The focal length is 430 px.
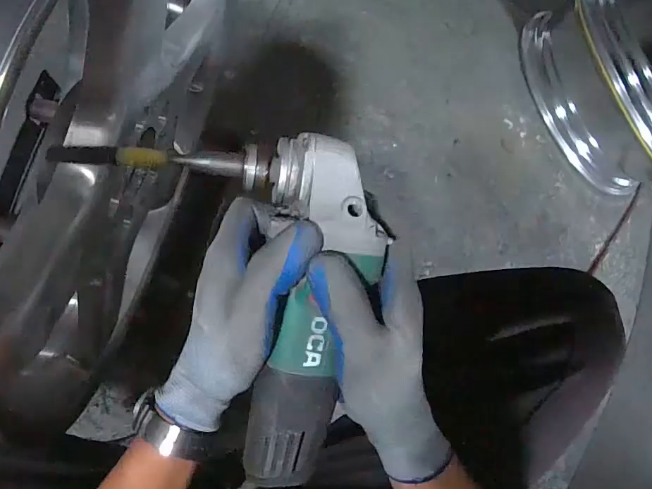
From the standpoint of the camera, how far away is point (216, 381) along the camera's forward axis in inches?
10.27

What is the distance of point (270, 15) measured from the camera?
75.2 cm

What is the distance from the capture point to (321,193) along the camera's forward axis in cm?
25.3

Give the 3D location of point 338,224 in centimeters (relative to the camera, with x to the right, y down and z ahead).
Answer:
(0.7, -1.2, 25.4)

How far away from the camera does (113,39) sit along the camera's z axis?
0.706 feet

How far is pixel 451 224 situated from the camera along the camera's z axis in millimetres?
796

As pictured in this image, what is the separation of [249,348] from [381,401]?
3.72 inches

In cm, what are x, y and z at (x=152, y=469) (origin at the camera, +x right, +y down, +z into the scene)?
(-11.2, 15.0, 24.3)

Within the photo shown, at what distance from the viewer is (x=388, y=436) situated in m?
0.280

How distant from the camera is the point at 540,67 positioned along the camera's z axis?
2.802ft

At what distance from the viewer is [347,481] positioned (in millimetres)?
360

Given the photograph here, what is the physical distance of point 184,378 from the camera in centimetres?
26.5

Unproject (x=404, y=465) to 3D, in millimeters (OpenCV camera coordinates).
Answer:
(64, 153, 279)

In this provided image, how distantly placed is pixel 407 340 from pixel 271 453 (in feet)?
0.425
